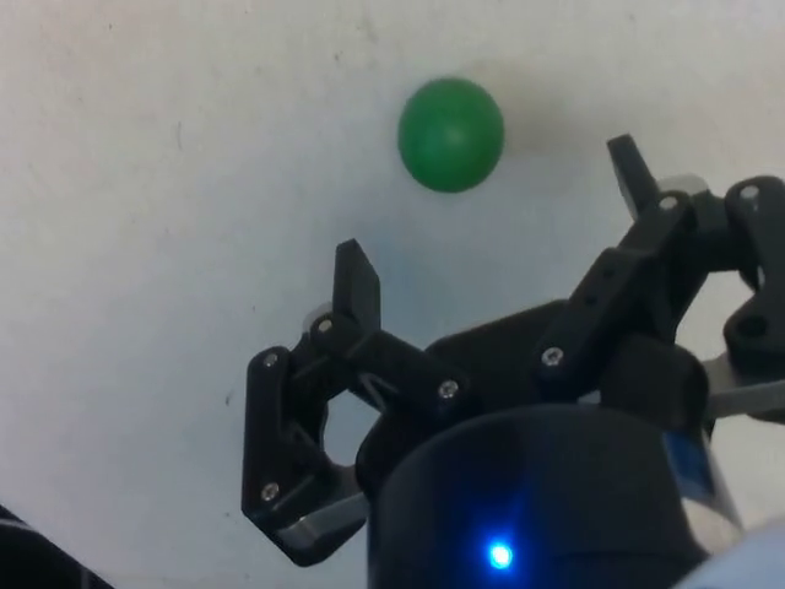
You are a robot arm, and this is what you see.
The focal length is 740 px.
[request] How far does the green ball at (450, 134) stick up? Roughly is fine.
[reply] about 4 centimetres
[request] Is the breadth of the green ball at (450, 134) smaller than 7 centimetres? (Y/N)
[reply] Y
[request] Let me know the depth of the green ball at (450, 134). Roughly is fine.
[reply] about 28 centimetres
